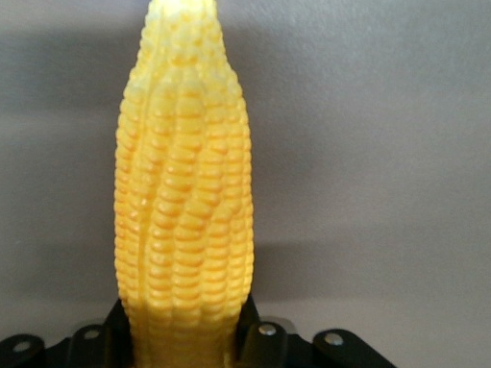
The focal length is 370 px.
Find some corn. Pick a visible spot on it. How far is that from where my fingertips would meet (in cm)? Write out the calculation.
Where the fingertips would meet: pixel (188, 297), depth ≈ 16.4 cm
Corn: pixel (184, 208), depth ≈ 10.9 cm
Forward = object depth − fingertip depth = 10.9 − 16.4 = -5.5 cm
Right of the fingertips ≈ 0.2 cm
Down from the fingertips ≈ -4.6 cm
Total distance = √(forward² + right² + down²) = √((-5.5)² + 0.2² + (-4.6)²) = 7.2 cm
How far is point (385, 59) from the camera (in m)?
0.132
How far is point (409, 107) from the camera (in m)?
0.137
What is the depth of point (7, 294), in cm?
16.5
